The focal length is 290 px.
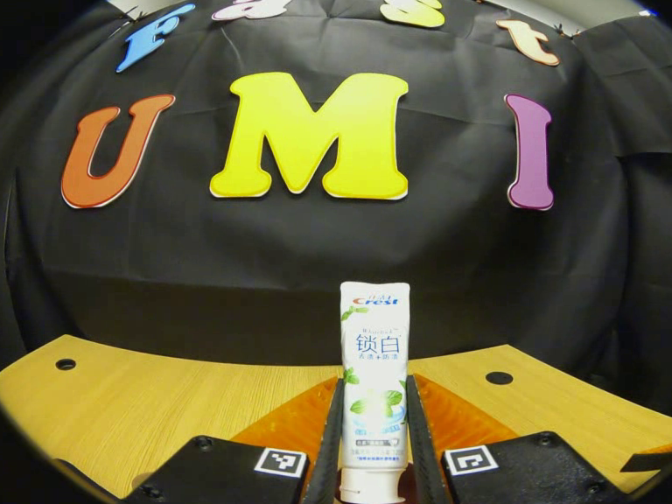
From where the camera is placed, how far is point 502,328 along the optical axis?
560mm

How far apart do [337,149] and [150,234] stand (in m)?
0.396

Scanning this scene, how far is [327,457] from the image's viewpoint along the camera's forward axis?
0.064 metres

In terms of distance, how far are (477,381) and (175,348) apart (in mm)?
615

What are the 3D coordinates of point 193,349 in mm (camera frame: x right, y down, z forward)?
(-292, 213, 479)

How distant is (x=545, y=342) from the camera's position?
1.925ft

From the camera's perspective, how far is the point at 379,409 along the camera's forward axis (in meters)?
0.100

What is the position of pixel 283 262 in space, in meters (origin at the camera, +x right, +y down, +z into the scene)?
(-0.090, 0.020, 0.473)

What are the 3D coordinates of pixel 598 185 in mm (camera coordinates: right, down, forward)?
(797, -255, 557)

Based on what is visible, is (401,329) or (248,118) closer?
(401,329)

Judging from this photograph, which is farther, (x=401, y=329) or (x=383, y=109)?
(x=383, y=109)

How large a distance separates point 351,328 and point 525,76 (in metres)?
0.875

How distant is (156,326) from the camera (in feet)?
1.521

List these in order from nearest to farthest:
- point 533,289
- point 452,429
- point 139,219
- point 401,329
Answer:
point 452,429 < point 401,329 < point 139,219 < point 533,289

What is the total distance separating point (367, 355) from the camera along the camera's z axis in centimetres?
11.4

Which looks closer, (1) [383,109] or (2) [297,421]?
(2) [297,421]

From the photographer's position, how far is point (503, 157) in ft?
1.698

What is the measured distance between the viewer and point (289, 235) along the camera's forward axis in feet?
1.554

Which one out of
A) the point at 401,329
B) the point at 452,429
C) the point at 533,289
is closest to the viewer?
the point at 452,429

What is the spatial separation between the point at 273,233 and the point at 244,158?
0.536ft

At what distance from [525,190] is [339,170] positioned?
0.427 m

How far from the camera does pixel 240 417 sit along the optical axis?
328 mm

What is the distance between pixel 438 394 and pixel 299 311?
1.311ft
